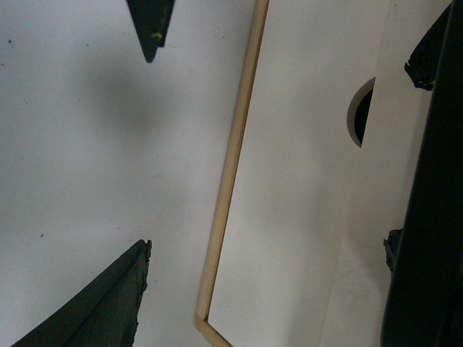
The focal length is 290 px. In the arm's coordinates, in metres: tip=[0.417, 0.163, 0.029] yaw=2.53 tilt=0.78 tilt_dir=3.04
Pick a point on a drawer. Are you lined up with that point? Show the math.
Drawer: pixel (293, 181)
Going straight down, the gripper lands at: (126, 186)
Gap right in the picture: about 0.072 m
Gap up in the picture: about 0.008 m
Picture right, in the arm's axes = (cos(yaw), sin(yaw)) = (cos(2.53), sin(2.53)) = (-0.819, 0.574)
Picture up, in the arm's axes = (-sin(yaw), cos(yaw)) = (-0.574, -0.819)
Move = gap right * picture right + gap up * picture up = 0.072 * (-0.819, 0.574) + 0.008 * (-0.574, -0.819) = (-0.064, 0.035) m
Target = tip + move = (0.417, 0.163) + (-0.064, 0.035) = (0.353, 0.198) m
Distance to move = sqrt((-0.064)^2 + 0.035^2) = 0.073 m
Lined up (within 0.02 m)? 0.073 >= 0.02, so no
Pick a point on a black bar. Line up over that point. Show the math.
Black bar: pixel (427, 217)
Going straight down, the gripper lands at: (126, 186)
Gap right in the picture: about 0.002 m
Gap up in the picture: about 0.021 m, ignoring height (the point only appears below the landing spot because of the viewpoint)
Picture right, in the arm's axes = (cos(yaw), sin(yaw)) = (cos(2.53), sin(2.53)) = (-0.819, 0.574)
Picture up, in the arm's axes = (-sin(yaw), cos(yaw)) = (-0.574, -0.819)
Move = gap right * picture right + gap up * picture up = 0.002 * (-0.819, 0.574) + 0.021 * (-0.574, -0.819) = (-0.014, -0.016) m
Target = tip + move = (0.417, 0.163) + (-0.014, -0.016) = (0.403, 0.147) m
Distance to move = sqrt((-0.014)^2 + (-0.016)^2) = 0.021 m
Already lined up (within 0.02 m)? 0.021 >= 0.02, so no
